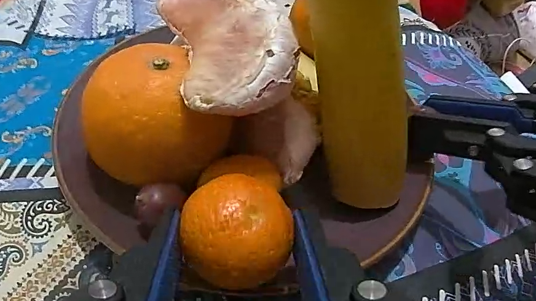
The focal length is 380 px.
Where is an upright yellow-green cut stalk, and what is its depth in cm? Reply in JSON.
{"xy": [357, 77], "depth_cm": 13.3}
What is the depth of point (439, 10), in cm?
54.9
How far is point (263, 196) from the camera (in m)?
0.114
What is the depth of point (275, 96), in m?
0.128
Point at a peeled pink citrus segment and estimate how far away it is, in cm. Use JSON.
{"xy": [231, 55], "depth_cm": 13.5}
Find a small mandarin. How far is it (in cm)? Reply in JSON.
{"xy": [236, 230], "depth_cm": 10.4}
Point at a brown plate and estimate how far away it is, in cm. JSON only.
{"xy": [385, 236], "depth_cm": 14.3}
